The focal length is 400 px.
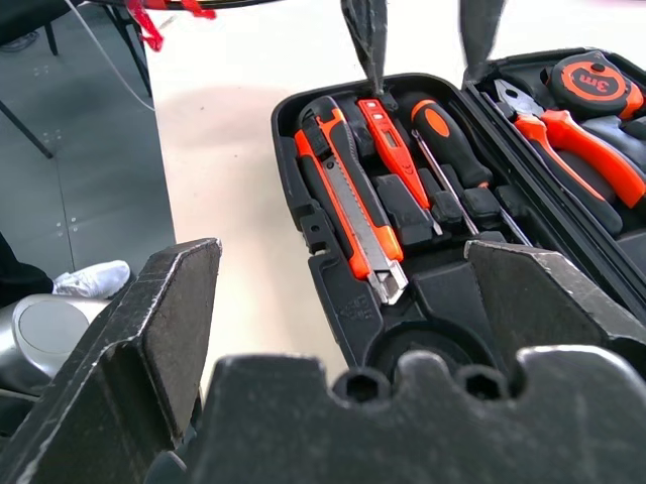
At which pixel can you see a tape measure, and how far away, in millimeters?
(596,86), 285 millimeters

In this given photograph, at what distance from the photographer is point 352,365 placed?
0.590 feet

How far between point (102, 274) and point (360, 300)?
992mm

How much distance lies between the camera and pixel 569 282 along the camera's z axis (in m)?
0.068

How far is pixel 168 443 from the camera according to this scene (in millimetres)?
68

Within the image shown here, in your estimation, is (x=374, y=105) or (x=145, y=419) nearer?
(x=145, y=419)

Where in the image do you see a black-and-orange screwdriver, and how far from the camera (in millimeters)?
(444, 137), 262 millimeters

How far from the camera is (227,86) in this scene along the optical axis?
13.21 inches

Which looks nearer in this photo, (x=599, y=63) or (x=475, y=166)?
(x=475, y=166)

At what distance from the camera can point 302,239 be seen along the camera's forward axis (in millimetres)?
241

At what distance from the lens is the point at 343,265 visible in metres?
0.212

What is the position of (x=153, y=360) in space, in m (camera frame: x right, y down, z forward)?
(-0.025, 0.019, 0.061)

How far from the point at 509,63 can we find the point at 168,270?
32.2 cm

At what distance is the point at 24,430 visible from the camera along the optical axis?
51mm

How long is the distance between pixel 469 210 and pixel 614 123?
0.133m

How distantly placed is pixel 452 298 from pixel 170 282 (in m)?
0.155

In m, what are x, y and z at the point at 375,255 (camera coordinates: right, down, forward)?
(0.030, 0.009, 0.215)

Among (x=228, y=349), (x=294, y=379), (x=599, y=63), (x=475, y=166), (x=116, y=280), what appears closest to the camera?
(x=294, y=379)

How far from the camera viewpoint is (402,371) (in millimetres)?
51

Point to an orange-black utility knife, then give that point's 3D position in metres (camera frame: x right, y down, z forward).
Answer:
(348, 208), at (0.017, -0.018, 0.235)

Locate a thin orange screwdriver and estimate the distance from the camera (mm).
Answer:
(389, 152), 257 mm
